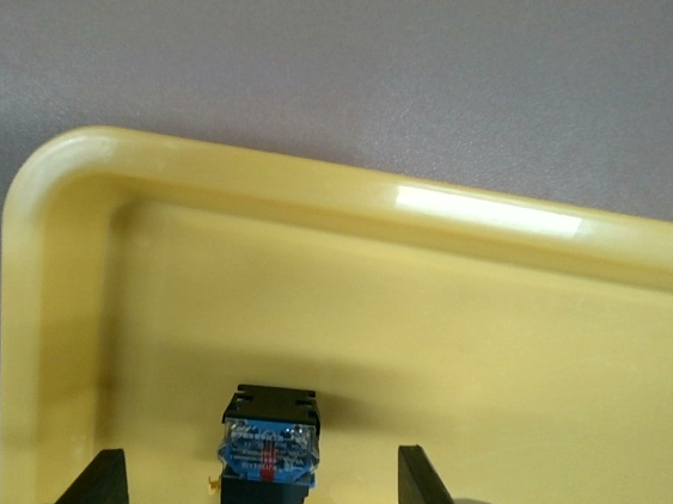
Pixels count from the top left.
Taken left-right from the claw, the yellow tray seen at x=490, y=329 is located 88 millimeters right.
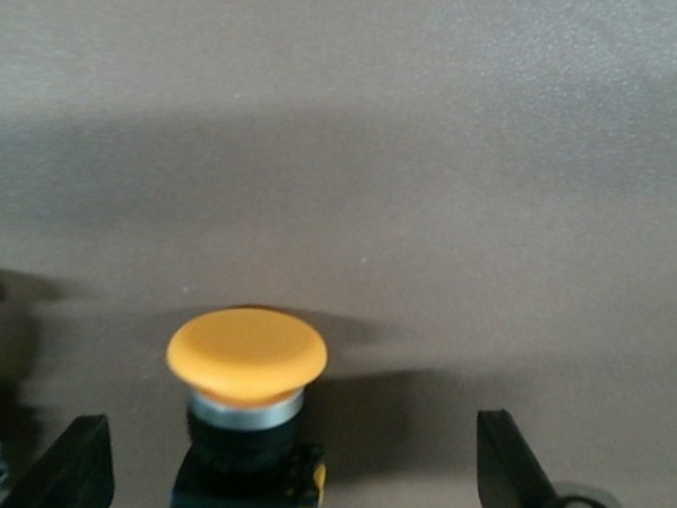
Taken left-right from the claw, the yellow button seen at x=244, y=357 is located 12 millimeters left.
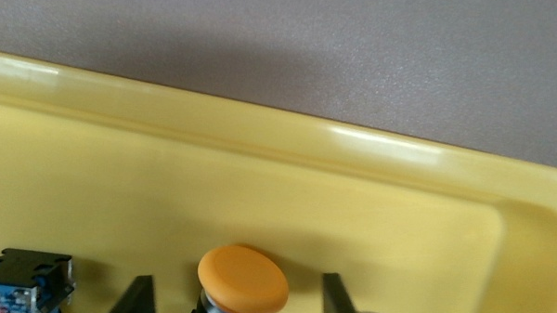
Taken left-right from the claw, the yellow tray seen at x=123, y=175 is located 52 millimeters left.
